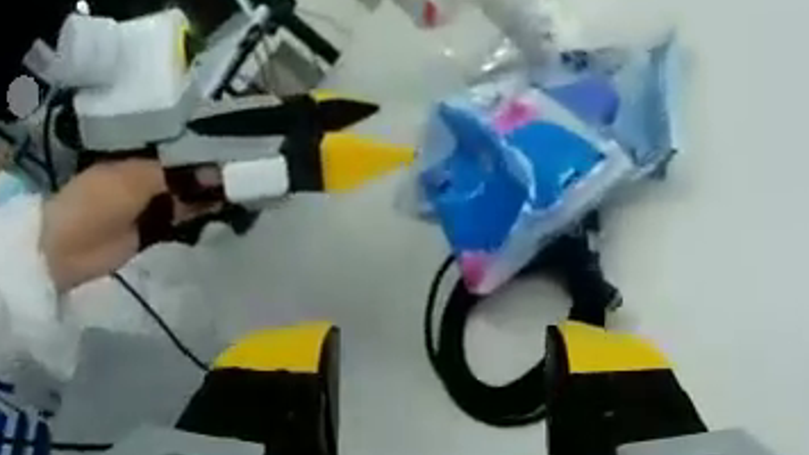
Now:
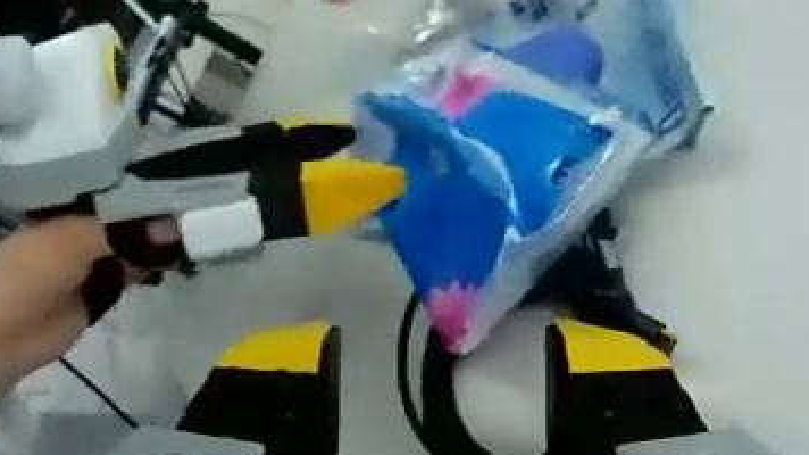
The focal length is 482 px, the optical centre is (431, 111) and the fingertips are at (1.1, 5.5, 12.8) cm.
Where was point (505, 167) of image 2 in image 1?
[533, 172]
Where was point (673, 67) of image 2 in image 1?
[659, 119]
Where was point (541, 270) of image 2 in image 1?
[542, 246]
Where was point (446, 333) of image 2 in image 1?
[470, 280]
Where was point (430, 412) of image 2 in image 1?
[447, 348]
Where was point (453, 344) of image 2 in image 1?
[474, 287]
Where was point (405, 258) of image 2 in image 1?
[448, 230]
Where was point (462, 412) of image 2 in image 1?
[469, 359]
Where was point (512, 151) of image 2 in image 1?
[540, 161]
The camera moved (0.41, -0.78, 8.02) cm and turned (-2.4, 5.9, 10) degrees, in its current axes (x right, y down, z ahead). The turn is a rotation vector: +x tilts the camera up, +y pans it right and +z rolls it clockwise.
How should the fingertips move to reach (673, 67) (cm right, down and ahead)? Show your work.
Match in image 1: (659, 119)
Lens distortion: noticeable, but triangulation still works here
With the camera's turn undone = (659, 119) rotated by (2.4, -5.9, -10) degrees = (598, 65)
Shift in x = 598 - 673 = -75 px
Pixels from centre = 598 - 431 = 167 px
Depth = (focal length * move right - pixels from centre * move ahead) / shift = (482 * 0.41 - 167 * 8.02) / (-75) = (197.62 - 1339.34) / (-75) = -1141.72 / (-75) = 15.2 cm
Right of the camera ~ 8.4 cm
Down from the camera ~ -1.6 cm
Offset = (right, down, depth) - fingertips = (8.4, -1.6, 15.2) - (1.1, 5.5, 12.8) = (7.3, -7.1, 2.4) cm
Between the fingers? no
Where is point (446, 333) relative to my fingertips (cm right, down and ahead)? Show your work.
Match in image 1: (470, 280)
Lens distortion: too large to triangulate
Estimated depth ~ 16.5 cm
Right of the camera ~ 0.6 cm
Down from the camera ~ 8.2 cm
Offset = (right, down, depth) - fingertips = (0.6, 8.2, 16.5) - (1.1, 5.5, 12.8) = (-0.5, 2.7, 3.7) cm
Between the fingers? no
